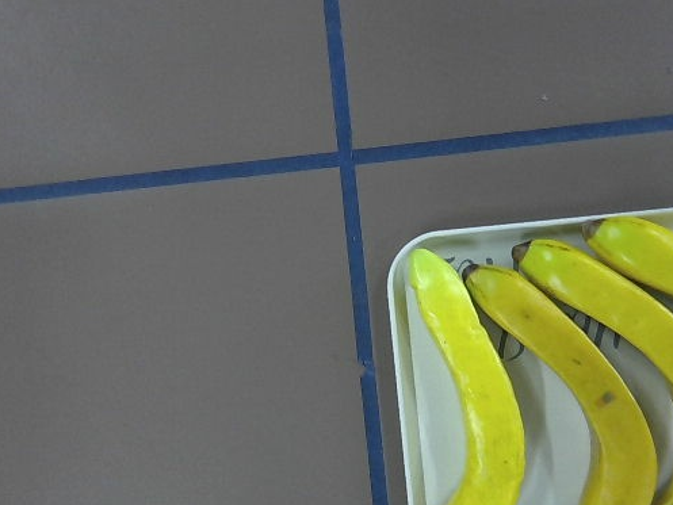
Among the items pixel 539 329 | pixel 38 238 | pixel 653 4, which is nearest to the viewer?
pixel 539 329

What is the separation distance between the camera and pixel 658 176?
389 mm

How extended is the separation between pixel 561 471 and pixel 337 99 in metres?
0.277

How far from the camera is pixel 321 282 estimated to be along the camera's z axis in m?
0.407

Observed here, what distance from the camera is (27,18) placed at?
0.432 m

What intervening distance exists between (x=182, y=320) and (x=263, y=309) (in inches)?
2.13

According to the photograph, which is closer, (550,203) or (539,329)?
(539,329)

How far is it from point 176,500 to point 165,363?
0.295 feet

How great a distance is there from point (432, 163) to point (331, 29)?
108 mm

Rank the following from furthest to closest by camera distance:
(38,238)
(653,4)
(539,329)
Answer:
(38,238)
(653,4)
(539,329)

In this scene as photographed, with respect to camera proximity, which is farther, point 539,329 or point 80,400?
point 80,400

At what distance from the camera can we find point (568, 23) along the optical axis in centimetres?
39.7

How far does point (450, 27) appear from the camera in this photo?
0.404 meters

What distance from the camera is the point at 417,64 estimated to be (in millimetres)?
405

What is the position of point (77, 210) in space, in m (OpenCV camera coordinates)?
(-0.170, -0.027, 0.424)

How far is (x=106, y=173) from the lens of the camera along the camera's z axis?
42.3 cm

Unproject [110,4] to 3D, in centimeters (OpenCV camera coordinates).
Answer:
(-14.8, -16.2, 42.7)

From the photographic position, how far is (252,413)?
1.336 ft

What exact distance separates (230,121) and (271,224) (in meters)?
0.072

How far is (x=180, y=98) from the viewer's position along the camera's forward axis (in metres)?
0.420

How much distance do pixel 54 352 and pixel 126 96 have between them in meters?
0.175

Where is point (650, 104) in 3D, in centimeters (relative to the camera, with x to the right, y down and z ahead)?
(19.6, -9.2, 39.0)
